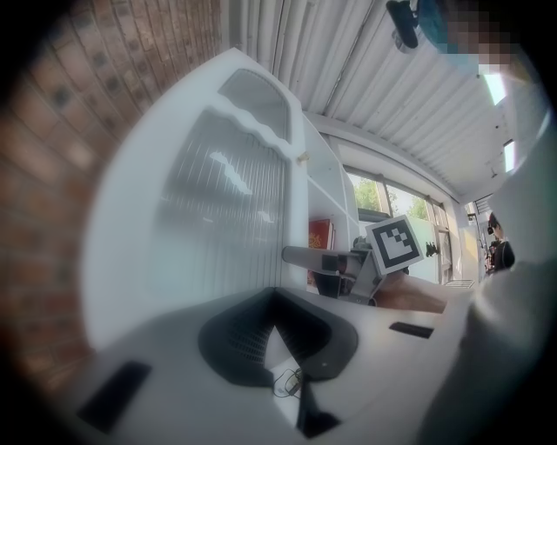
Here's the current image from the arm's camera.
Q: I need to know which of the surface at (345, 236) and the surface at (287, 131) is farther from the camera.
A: The surface at (345, 236).
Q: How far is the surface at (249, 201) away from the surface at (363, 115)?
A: 75.4 inches.
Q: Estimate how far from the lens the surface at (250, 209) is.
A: 7.2 inches.
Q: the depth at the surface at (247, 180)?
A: 7.4 inches.
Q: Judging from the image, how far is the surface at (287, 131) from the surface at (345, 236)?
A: 19.5 inches.
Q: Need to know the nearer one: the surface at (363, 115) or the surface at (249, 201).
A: The surface at (249, 201).
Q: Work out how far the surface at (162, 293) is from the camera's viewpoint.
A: 3.6 inches.
